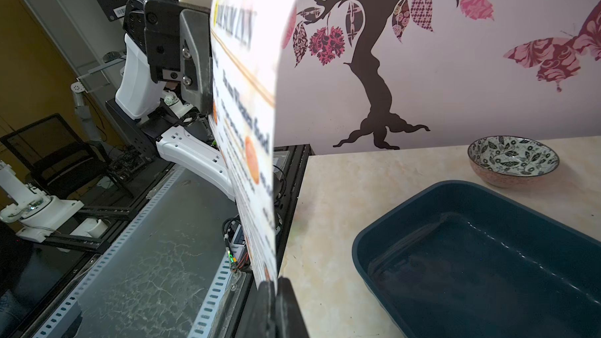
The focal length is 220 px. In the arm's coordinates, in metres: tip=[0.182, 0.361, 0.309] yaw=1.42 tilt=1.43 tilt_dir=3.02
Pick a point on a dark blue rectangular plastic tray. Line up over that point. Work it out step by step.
Dark blue rectangular plastic tray: at (484, 278)
Spot straight below the gripper: below the picture
Gap right in the picture ≈ 0.243 m
Gap up in the picture ≈ 0.133 m
Picture right, in the arm's axes = (cos(yaw), sin(yaw)) = (cos(1.42), sin(1.42)) = (0.150, 0.989)
Picture up, in the arm's axes = (-sin(yaw), cos(yaw)) = (-0.989, 0.150)
Move = gap right · picture right + gap up · picture up = 0.243 · (0.150, 0.989) + 0.133 · (-0.989, 0.150) = (-0.095, 0.260) m
Target = tip + move = (0.182, 0.361) + (-0.095, 0.260) = (0.087, 0.621) m
Length of the move = √((-0.095)² + 0.260²) = 0.277 m
Lined up before the move (within 0.02 m)? 0.277 ≥ 0.02, so no
